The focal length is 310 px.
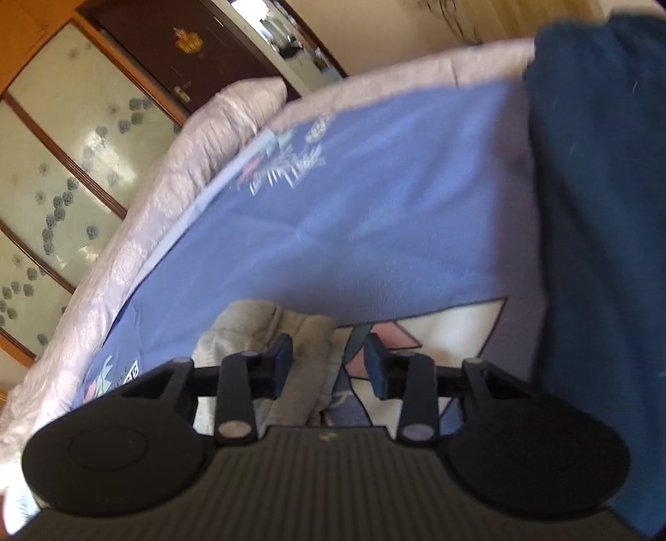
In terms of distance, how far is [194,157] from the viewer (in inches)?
25.84

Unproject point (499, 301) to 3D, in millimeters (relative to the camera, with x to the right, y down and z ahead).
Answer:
(78, 15, 127)

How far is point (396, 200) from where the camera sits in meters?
0.22

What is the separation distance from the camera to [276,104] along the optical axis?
28.66 inches

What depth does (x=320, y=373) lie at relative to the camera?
0.14m

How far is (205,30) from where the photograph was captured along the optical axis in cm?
169.3

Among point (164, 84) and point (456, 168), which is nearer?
point (456, 168)

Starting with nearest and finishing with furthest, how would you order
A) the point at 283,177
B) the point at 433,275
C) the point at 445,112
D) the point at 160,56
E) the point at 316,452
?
the point at 316,452 → the point at 433,275 → the point at 445,112 → the point at 283,177 → the point at 160,56

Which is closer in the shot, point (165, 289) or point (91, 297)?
point (165, 289)

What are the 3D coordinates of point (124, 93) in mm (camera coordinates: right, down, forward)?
(-1286, -1103, 1400)

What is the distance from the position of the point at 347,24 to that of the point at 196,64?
116.4 centimetres

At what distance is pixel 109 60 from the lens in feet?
4.09

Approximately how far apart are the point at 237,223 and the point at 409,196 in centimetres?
27.7

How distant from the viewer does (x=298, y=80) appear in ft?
7.50

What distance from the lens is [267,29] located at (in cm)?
208.4

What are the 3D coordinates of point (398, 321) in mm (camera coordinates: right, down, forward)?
(37, 27, 159)

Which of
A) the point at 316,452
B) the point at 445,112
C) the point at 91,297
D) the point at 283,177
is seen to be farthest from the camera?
the point at 91,297

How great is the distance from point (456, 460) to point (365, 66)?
1.77m

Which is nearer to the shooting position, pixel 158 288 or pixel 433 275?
pixel 433 275

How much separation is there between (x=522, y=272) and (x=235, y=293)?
252 mm

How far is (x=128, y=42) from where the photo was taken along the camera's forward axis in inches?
51.43

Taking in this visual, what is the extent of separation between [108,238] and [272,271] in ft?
6.46

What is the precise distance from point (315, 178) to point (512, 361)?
283 mm
